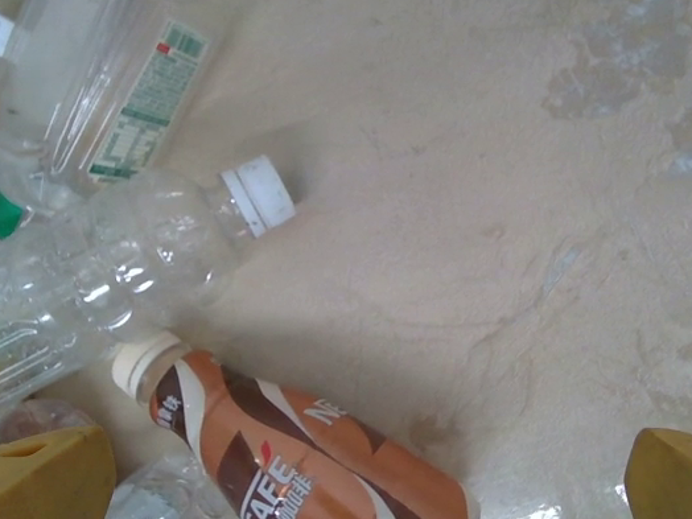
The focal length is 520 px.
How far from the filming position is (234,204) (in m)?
0.22

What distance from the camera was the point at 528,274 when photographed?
222mm

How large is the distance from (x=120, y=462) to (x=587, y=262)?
242 millimetres

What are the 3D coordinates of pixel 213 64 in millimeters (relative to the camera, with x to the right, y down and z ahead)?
(-64, -95, 255)

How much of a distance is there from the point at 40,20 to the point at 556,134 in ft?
0.72

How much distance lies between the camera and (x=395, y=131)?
236mm

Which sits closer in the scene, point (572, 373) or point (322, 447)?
point (322, 447)

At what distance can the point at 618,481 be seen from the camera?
213 millimetres

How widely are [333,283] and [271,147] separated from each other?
0.233 feet

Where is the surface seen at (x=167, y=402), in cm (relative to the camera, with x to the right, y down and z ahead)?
(-7.5, 6.0, 21.9)

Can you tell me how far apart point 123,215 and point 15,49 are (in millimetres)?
90

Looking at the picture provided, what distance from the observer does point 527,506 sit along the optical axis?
0.22 m

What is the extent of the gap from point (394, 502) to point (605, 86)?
0.19 m

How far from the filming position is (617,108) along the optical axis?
0.702 feet

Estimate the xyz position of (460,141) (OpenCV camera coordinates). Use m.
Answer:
(0.051, -0.052, 0.229)

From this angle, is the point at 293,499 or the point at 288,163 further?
the point at 288,163

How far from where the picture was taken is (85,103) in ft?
0.69

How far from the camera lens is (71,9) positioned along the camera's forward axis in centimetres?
21.0

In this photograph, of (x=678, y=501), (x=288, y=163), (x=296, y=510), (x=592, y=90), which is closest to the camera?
(x=678, y=501)

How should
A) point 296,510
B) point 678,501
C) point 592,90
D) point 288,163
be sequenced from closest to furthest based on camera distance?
point 678,501 < point 296,510 < point 592,90 < point 288,163

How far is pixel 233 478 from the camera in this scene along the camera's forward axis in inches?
7.74

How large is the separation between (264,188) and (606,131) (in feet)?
0.48

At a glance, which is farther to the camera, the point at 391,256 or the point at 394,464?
the point at 391,256
